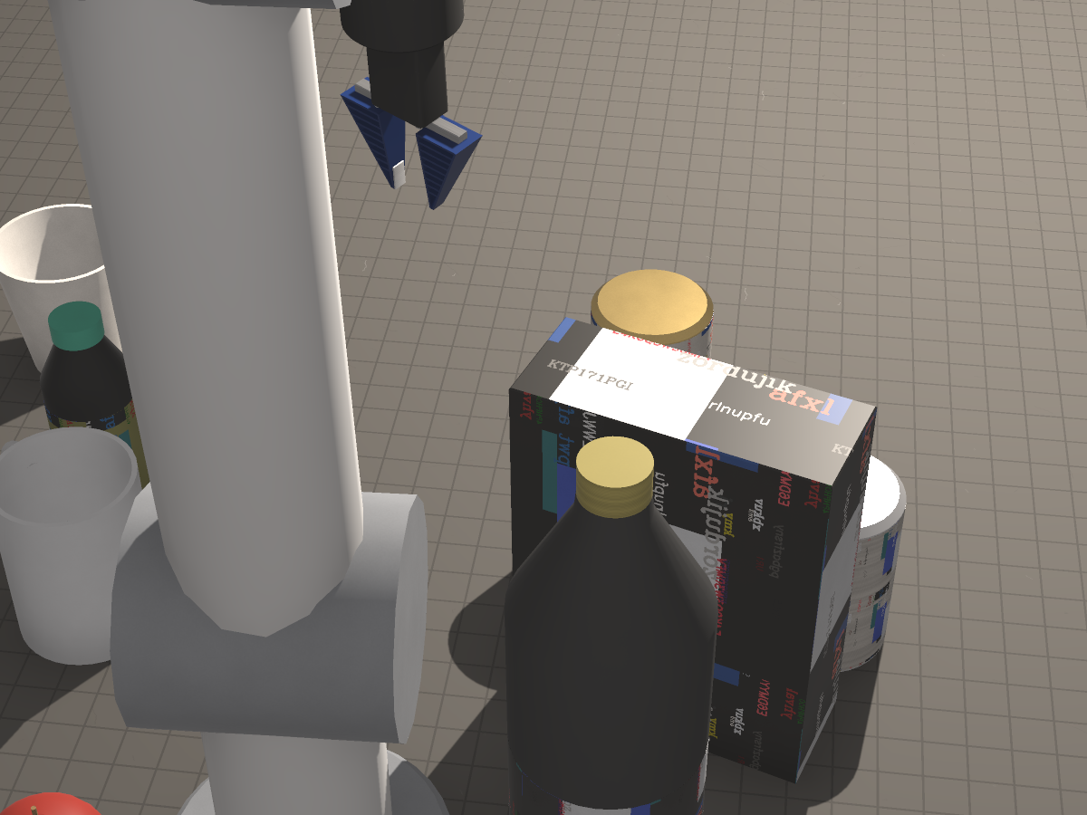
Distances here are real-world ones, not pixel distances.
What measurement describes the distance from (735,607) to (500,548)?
23.3cm

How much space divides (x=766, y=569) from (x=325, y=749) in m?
0.232

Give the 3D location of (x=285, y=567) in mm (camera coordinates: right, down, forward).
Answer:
(-102, 63, 762)

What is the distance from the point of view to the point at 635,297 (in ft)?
3.804

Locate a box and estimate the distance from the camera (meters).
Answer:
[728,501], 0.912 meters

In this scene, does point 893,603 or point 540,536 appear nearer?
point 540,536

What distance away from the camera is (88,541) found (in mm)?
1025

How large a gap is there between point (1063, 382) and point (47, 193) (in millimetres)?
752

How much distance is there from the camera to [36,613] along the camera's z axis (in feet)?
3.477

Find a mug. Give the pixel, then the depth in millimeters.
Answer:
(70, 553), 1026 millimeters

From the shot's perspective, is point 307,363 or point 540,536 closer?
point 307,363

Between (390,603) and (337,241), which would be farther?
(337,241)

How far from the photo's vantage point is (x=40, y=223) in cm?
127.1

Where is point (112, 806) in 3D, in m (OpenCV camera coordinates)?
(-0.225, 0.208, 1.004)

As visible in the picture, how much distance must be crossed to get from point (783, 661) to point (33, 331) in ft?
1.835

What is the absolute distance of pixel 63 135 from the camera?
1.511 meters

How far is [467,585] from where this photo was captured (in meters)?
1.127

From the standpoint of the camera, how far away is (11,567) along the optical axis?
3.436 ft

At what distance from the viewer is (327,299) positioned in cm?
70.0
